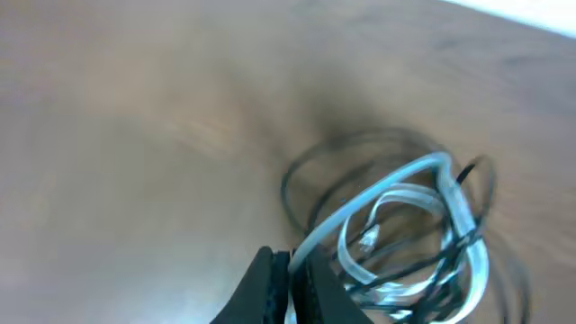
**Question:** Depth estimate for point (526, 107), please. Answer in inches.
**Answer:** About 14.8 inches.

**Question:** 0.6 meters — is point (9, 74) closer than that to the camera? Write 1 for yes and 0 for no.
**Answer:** 1

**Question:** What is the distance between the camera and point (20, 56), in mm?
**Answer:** Roughly 330 millimeters from the viewpoint.

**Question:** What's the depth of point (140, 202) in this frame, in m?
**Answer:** Roughly 0.288 meters from the viewpoint.

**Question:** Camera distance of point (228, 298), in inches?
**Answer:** It's roughly 10.5 inches from the lens.

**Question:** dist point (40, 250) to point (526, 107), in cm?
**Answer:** About 56.7 centimeters, straight-line.

